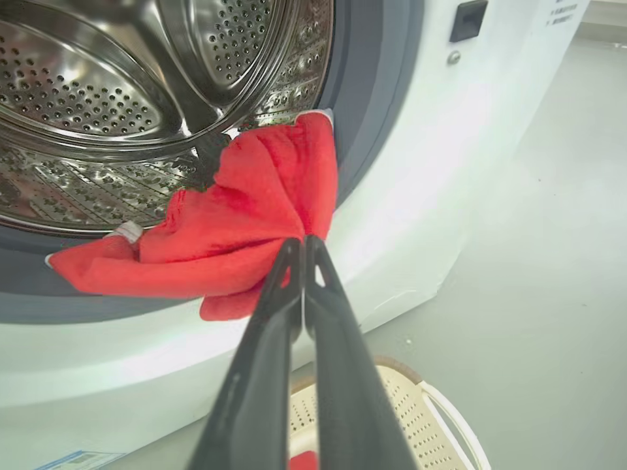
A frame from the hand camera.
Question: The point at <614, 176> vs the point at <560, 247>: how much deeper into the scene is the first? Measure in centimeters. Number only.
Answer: 10.7

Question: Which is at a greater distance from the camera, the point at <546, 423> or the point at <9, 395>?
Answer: point at <546, 423>

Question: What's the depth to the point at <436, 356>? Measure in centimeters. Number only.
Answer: 54.5

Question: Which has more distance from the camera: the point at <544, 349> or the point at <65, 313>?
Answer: point at <544, 349>

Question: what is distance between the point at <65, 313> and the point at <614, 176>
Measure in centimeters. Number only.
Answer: 107.2

